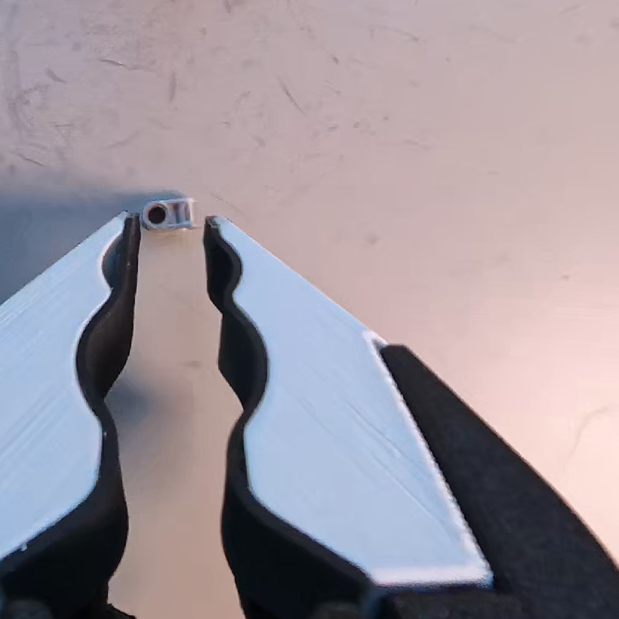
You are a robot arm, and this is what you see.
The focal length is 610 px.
**Which one is closer up, the surface at (538, 560) or the surface at (581, 231)? Answer in a sentence.**
Between the surface at (538, 560) and the surface at (581, 231), the one closer to the camera is the surface at (538, 560).

**Find the depth of the surface at (312, 60). Measure in cm. Use a full sentence.**
The distance between the camera and the surface at (312, 60) comes out to 17.1 cm.

**is the surface at (316, 41) closer than 9 cm to the camera**
No

**How far is the surface at (418, 190) from me, looking through this camera, in cm? Tell me briefly.**
The surface at (418, 190) sits 17.8 cm from the camera.

**In this picture, how far from the camera is the surface at (216, 574), in cm? Use a full sentence.**
The distance between the camera and the surface at (216, 574) comes out to 16.7 cm.

**Estimate how far from the lens the surface at (197, 506) is. Measure in cm. Answer in a sentence.**
Measured from the camera, the surface at (197, 506) is 16.5 cm away.

